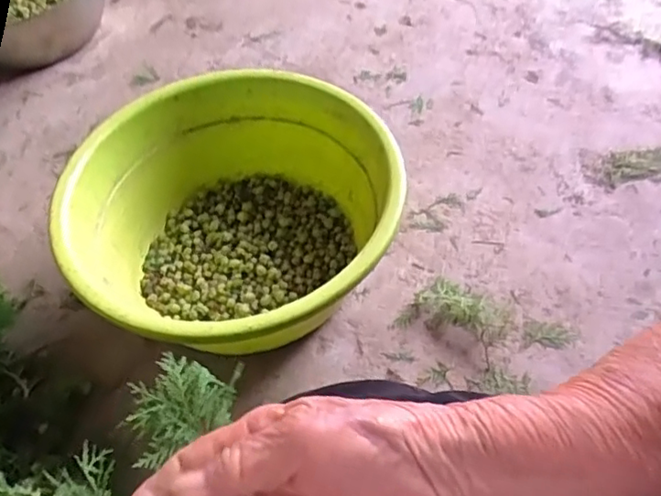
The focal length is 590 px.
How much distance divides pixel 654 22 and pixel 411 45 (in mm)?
506

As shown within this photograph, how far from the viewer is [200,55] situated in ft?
4.220

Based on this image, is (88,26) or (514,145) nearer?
(514,145)

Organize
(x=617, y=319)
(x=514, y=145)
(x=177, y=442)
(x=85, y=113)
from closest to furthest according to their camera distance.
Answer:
(x=177, y=442) < (x=617, y=319) < (x=514, y=145) < (x=85, y=113)

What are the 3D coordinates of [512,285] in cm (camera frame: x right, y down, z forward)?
(26.8, 5.6, 86.4)

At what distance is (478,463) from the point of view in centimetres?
24.1

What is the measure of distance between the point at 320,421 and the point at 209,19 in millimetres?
1267

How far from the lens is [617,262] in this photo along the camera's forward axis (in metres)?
0.873

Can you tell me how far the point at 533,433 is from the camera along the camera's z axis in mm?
244

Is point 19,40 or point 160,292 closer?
point 160,292

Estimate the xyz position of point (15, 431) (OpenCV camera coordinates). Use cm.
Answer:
(-39.1, 22.7, 72.7)

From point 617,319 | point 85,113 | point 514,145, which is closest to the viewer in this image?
point 617,319

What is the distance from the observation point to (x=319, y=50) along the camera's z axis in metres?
1.196

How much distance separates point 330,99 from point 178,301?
369mm

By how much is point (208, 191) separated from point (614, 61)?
2.742 ft

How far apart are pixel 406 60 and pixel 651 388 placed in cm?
100.3

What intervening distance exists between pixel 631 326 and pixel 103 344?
2.424 ft

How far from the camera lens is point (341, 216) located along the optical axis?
920 millimetres

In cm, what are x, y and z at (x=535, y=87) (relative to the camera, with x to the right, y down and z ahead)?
(38.5, -30.2, 110.4)

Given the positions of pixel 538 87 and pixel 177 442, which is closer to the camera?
pixel 177 442

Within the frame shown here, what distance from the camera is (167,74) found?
1.261 metres

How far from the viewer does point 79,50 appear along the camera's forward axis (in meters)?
1.271

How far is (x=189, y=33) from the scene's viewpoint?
1305 millimetres
